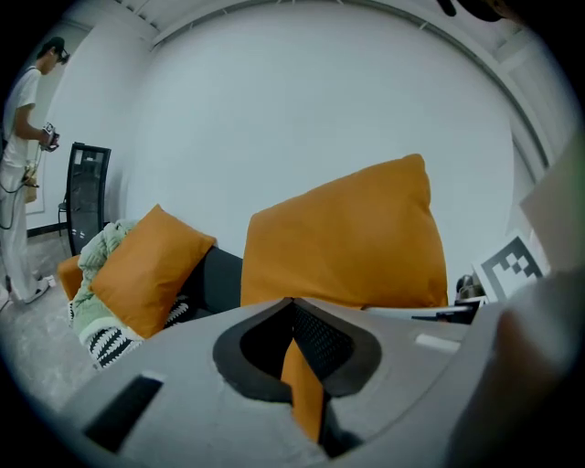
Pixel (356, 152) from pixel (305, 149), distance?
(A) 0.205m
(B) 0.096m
(A)
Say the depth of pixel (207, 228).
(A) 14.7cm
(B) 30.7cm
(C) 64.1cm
(C)
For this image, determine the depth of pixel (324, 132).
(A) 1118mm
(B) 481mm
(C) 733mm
(B)
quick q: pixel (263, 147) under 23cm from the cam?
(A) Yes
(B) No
(B)
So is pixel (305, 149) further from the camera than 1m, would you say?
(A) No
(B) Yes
(A)
